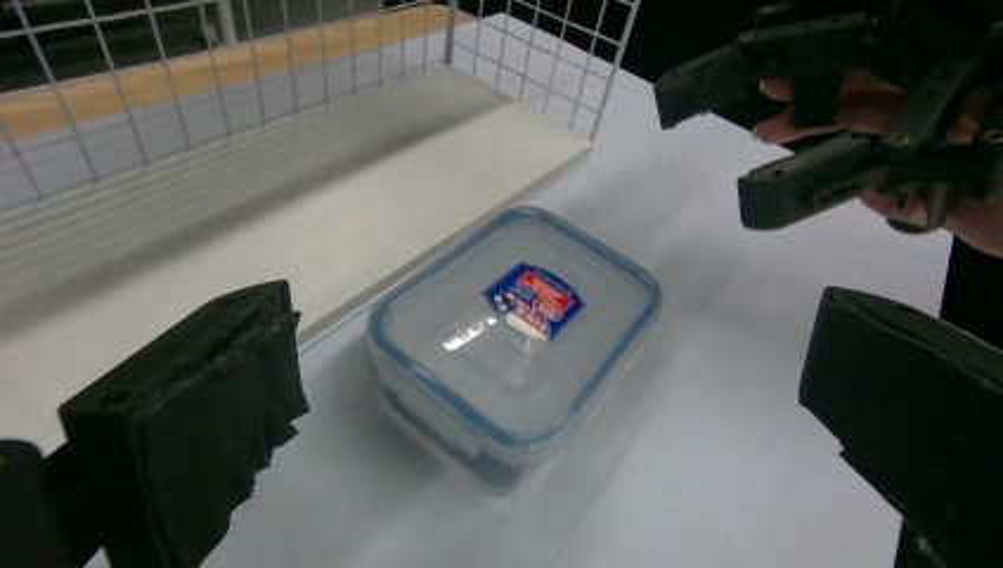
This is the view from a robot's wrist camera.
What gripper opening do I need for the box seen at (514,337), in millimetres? ~93 millimetres
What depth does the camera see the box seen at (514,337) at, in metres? ~0.210 metres
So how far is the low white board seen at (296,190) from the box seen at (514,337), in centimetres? ~17.4 centimetres
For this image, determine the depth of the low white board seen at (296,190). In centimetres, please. ~30.2 centimetres
